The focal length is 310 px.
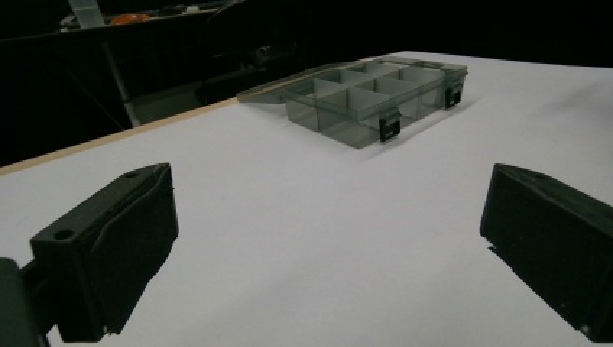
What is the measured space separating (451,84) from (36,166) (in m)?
0.488

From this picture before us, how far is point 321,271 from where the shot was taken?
18.8cm

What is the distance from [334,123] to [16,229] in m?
0.293

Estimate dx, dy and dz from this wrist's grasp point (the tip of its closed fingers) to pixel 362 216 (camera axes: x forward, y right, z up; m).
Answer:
(0.115, 0.031, -0.023)

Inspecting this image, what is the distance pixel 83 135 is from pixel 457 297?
1781 mm

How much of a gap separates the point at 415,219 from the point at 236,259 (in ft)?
0.411

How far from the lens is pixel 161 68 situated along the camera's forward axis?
1699 millimetres

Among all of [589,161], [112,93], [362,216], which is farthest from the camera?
[112,93]

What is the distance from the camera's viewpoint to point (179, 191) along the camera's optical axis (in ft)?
0.919

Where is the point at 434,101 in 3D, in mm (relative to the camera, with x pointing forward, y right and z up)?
(369, 151, 85)

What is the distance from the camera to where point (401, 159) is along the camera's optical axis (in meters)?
0.292

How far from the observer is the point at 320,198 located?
252mm

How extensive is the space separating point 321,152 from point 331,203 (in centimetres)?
8.8

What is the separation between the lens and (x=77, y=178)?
0.321 m

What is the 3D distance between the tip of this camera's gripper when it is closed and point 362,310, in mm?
83

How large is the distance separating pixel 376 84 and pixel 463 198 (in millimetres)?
198

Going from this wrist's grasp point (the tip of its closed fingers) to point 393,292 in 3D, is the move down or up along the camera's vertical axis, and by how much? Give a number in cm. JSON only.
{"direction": "down", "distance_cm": 5.7}

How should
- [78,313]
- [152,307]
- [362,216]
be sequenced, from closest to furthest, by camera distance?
[78,313], [152,307], [362,216]

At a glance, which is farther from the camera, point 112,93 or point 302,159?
point 112,93

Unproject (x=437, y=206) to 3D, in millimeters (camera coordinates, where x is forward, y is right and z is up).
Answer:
(230, 96, -24)

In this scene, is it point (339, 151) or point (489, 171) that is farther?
point (339, 151)

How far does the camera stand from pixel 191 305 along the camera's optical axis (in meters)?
0.175

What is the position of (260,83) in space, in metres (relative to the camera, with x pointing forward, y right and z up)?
(1.387, -0.202, 0.401)

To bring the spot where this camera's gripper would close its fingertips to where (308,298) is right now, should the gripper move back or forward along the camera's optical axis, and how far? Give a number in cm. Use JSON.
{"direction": "forward", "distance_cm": 5.9}

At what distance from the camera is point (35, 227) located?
253 millimetres

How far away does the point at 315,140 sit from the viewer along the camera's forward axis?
13.57 inches

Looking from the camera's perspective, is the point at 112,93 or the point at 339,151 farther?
the point at 112,93
